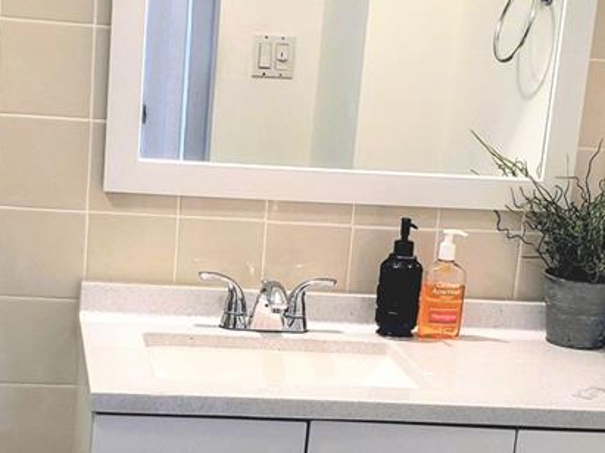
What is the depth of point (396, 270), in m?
2.204
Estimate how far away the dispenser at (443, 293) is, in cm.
223.4
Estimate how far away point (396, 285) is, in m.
2.204
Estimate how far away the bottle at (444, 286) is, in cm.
223.4
